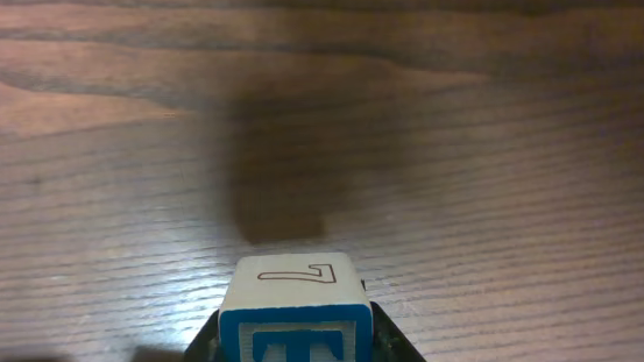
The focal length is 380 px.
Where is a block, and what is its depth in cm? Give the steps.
Location: (295, 312)
Edges: (219, 336), (372, 333)
Span in pixels = sqrt((372 - 219)^2 + (336 - 333)^2) = 153 px
Physical span: about 3.1 cm
Distance = focal length * physical span / span in pixels = 380 * 3.1 / 153 = 7.7 cm
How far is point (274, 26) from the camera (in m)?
0.13
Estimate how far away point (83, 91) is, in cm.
13.1
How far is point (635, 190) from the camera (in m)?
0.14
